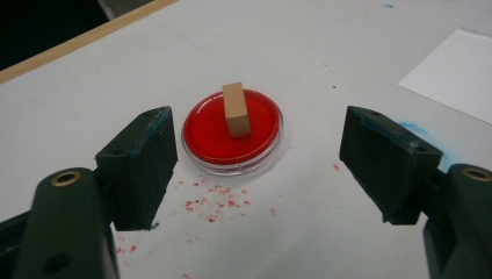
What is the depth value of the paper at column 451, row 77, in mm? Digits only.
211
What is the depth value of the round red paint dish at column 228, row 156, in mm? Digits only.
179
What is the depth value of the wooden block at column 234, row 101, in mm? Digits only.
179
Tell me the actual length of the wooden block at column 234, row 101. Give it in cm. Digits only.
4.1
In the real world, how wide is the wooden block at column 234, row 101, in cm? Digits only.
1.4
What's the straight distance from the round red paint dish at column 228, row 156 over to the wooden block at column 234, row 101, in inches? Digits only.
1.5
